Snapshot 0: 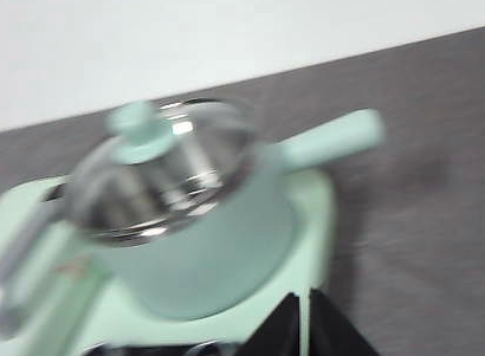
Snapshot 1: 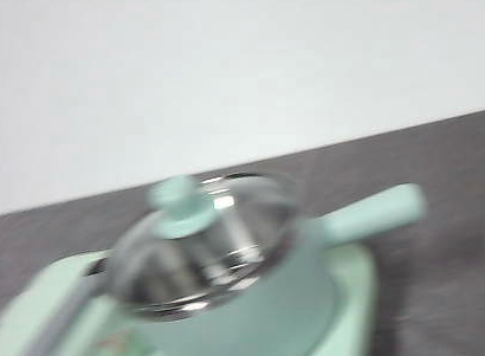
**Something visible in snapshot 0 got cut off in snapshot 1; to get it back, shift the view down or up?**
Down.

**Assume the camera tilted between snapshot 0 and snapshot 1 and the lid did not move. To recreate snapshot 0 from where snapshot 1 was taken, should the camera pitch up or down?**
Down.

